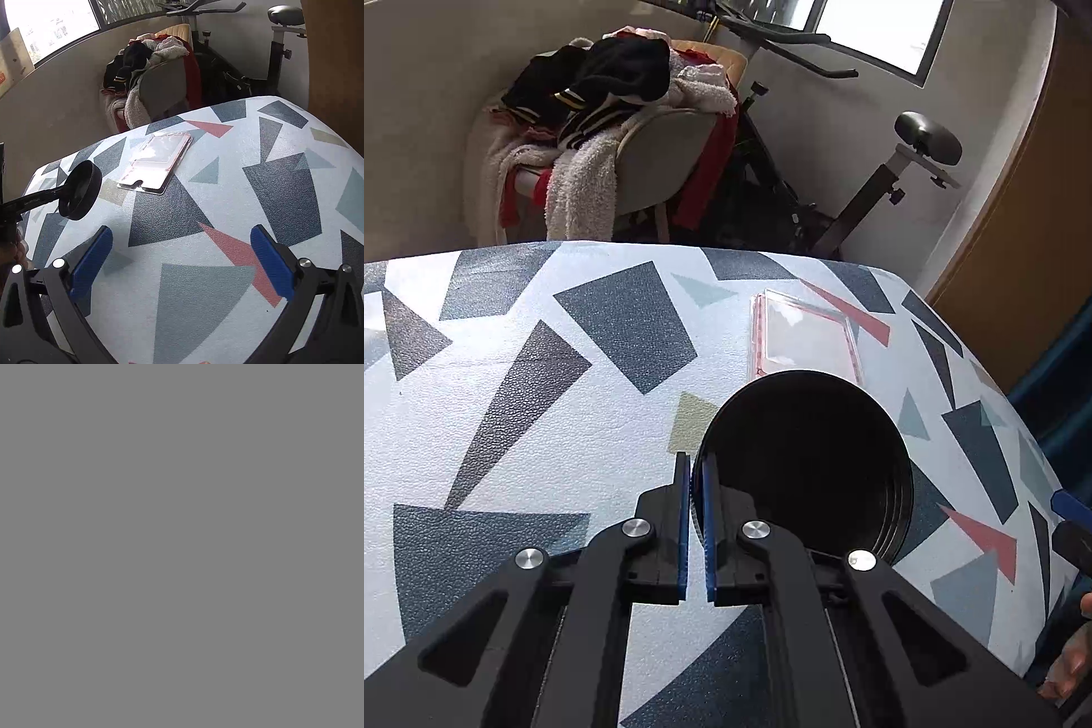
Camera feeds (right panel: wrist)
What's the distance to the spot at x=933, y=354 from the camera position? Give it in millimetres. 390
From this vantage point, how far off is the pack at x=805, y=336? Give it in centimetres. 31.7
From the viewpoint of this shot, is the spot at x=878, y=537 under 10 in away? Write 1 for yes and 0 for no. 1
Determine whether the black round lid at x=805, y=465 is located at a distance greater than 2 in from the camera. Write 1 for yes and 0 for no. 1
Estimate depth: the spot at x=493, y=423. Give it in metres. 0.167
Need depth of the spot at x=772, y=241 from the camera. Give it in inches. 39.9
